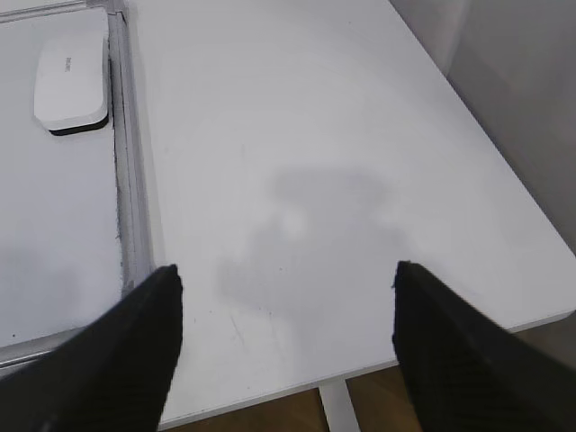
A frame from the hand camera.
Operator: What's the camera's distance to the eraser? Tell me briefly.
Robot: Looks like 416 millimeters.
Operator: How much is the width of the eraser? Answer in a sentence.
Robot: I'd say 66 millimeters.
